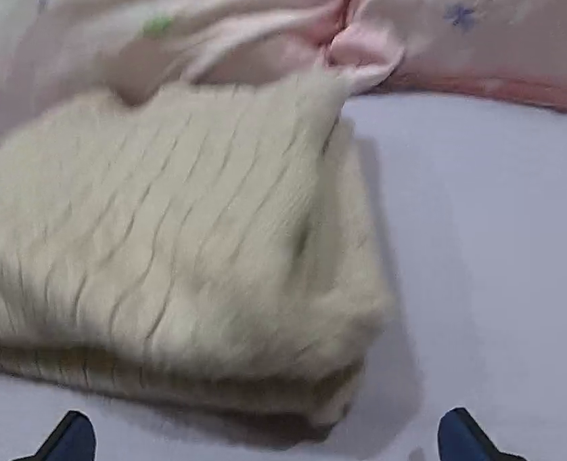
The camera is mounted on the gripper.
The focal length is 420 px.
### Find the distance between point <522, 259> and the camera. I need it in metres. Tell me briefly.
Point <522, 259> is at a depth of 0.168 m.

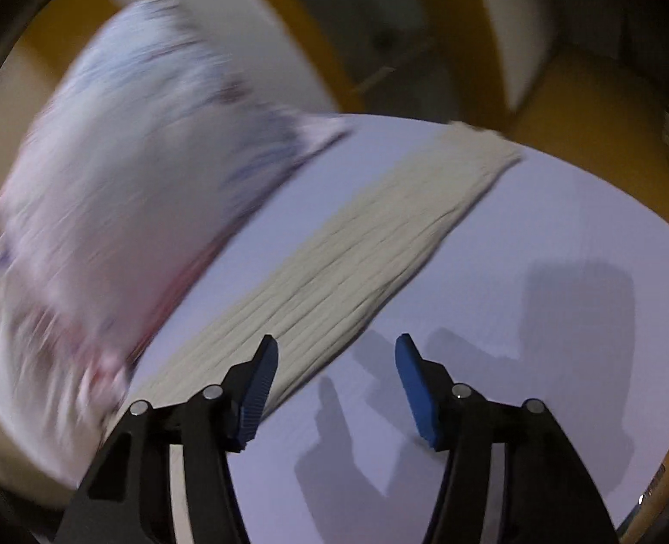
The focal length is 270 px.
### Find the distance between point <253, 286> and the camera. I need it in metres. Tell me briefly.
Point <253, 286> is at a depth of 0.228 m.

